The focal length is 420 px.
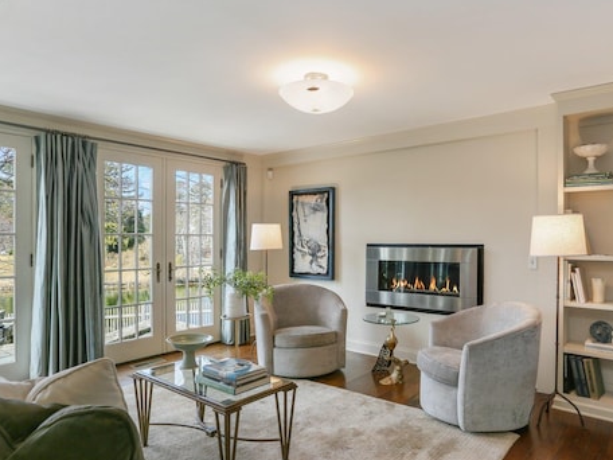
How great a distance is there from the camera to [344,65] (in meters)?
2.75

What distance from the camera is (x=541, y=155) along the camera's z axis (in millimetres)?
3491

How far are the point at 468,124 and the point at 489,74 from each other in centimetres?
114

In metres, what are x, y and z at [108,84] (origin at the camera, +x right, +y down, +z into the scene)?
(-1.42, -1.05, 3.23)

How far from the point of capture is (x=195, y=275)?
206 inches

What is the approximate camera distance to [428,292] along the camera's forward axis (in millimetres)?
4238

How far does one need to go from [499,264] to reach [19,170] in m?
4.40

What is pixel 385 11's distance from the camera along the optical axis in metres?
2.09

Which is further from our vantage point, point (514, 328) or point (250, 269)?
point (250, 269)

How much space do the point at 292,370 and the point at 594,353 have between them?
2.49 m

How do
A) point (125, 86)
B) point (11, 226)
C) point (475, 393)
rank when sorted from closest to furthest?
point (475, 393)
point (125, 86)
point (11, 226)

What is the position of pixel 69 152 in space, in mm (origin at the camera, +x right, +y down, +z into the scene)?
(-2158, -705, 4117)

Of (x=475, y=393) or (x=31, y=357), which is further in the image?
(x=31, y=357)

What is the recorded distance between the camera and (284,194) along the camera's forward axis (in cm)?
571

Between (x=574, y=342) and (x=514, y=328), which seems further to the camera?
(x=574, y=342)

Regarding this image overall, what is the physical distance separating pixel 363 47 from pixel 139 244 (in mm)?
3325

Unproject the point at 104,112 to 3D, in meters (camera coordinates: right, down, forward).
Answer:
(-1.78, -1.04, 3.96)

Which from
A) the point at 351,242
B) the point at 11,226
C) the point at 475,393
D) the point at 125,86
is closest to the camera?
the point at 475,393

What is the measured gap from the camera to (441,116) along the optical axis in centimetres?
387

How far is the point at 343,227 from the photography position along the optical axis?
5063 millimetres

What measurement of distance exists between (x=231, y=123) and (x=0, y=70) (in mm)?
1776

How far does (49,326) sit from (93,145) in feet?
5.62

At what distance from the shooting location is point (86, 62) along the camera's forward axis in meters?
2.84
